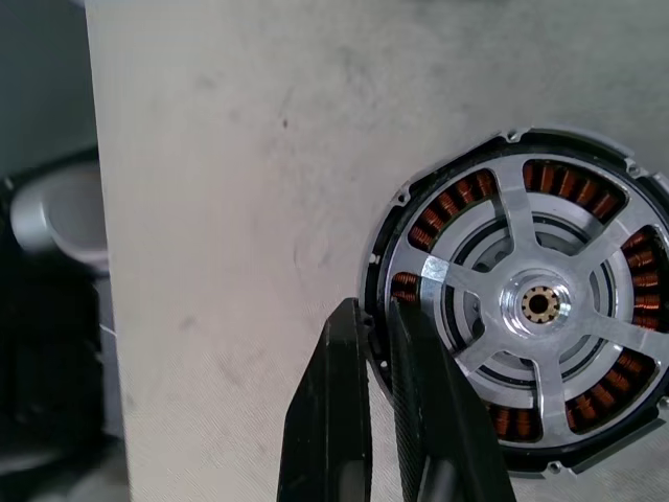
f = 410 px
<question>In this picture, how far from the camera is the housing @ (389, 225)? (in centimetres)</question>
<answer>The depth is 9.7 cm.</answer>
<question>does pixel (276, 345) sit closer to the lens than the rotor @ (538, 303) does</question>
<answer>nope</answer>
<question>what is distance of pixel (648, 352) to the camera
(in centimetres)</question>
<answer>Pixel (648, 352) sits about 8.8 cm away.</answer>
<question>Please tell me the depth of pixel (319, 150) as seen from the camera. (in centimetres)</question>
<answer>The depth is 19.2 cm.</answer>
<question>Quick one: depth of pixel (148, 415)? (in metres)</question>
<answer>0.197 m.</answer>
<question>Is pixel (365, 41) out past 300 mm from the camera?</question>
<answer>nope</answer>
